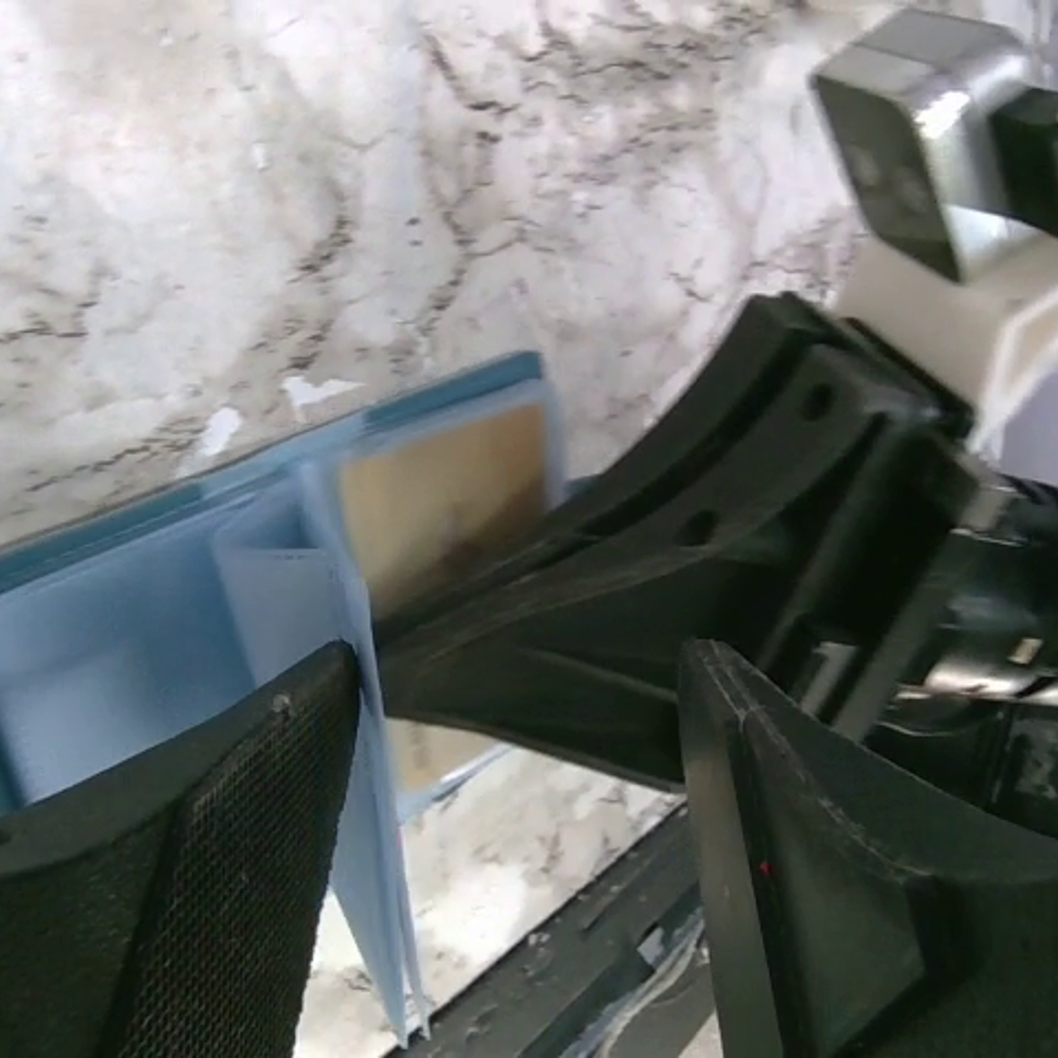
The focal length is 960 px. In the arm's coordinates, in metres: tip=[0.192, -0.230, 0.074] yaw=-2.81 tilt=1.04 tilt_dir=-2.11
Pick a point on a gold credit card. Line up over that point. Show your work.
Gold credit card: pixel (448, 494)
Where the gripper would land: (300, 592)
Error right in the image: about 0.050 m
Error up in the image: about 0.008 m
Image right, in the arm's axes = (cos(yaw), sin(yaw)) = (cos(-2.81), sin(-2.81)) = (-0.946, -0.326)
Image up, in the arm's axes = (-sin(yaw), cos(yaw)) = (0.326, -0.946)
Move = error right * image right + error up * image up = 0.050 * (-0.946, -0.326) + 0.008 * (0.326, -0.946) = (-0.045, -0.024) m
Goal = tip + move = (0.192, -0.230) + (-0.045, -0.024) = (0.147, -0.254) m
Length of the move = sqrt((-0.045)^2 + (-0.024)^2) = 0.051 m
Lined up already (within 0.02 m)? 0.051 >= 0.02, so no
